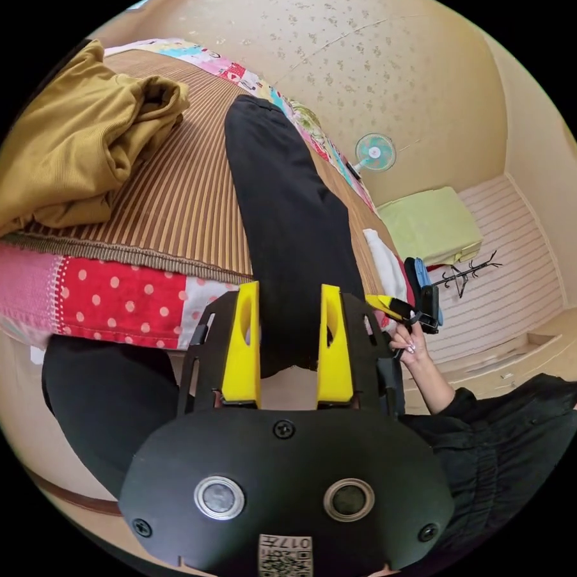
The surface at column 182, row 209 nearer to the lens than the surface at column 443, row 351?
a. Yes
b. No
a.

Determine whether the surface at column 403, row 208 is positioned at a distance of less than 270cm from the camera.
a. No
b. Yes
b.

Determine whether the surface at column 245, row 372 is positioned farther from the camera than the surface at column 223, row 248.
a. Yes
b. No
b.

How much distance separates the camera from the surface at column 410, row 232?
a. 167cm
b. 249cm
a.

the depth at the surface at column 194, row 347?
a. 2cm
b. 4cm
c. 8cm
c.

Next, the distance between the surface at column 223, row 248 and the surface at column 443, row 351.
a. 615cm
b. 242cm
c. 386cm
b.

